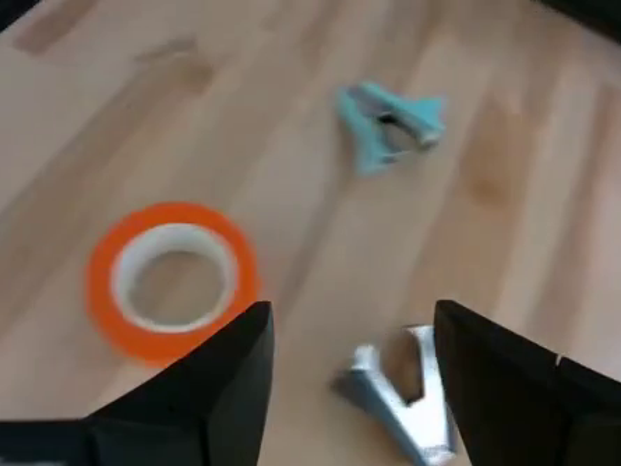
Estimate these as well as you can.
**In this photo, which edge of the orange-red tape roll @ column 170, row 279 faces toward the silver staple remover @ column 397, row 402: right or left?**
right

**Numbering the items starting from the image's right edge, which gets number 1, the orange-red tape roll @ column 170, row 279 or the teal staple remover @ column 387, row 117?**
the teal staple remover

